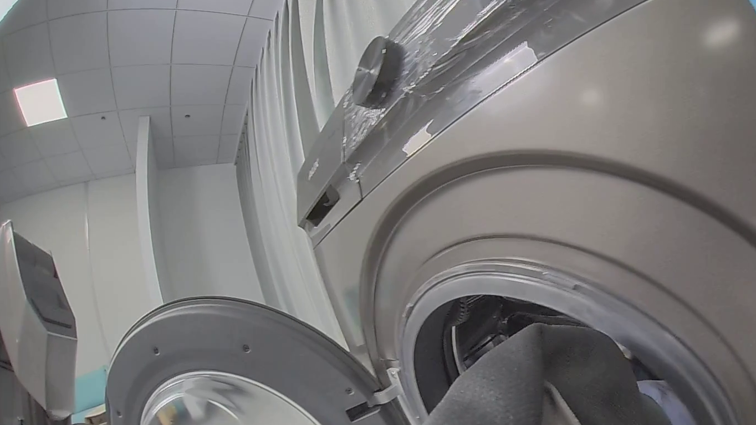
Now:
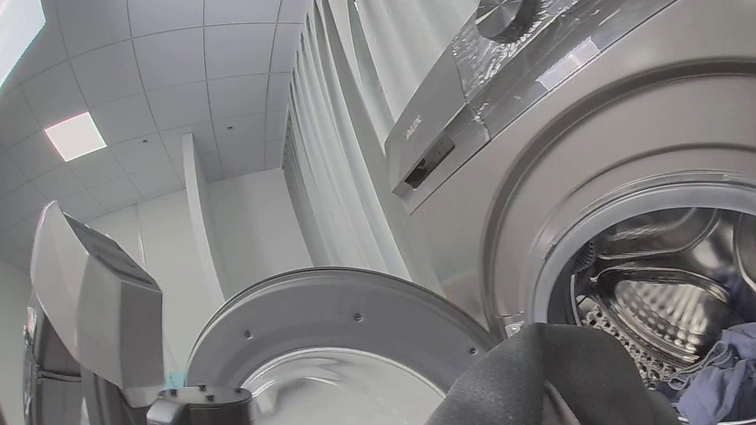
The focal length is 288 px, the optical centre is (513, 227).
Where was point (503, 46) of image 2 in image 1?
[370, 112]
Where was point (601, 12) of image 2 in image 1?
[443, 90]
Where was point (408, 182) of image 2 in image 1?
[309, 219]
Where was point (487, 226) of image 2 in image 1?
[364, 277]
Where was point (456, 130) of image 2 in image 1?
[339, 182]
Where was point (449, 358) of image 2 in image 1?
[327, 395]
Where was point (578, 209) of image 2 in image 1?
[430, 277]
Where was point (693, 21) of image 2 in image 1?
[521, 107]
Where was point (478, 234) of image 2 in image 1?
[358, 282]
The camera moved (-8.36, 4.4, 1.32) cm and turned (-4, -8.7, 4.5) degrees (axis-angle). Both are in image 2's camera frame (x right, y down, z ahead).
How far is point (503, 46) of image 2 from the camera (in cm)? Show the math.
Match in image 1: (370, 112)
Lens distortion: too large to triangulate
Depth by eye ≈ 20.9 cm
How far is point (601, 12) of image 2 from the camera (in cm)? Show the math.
Match in image 1: (443, 90)
Lens distortion: too large to triangulate
Depth by eye ≈ 15.8 cm
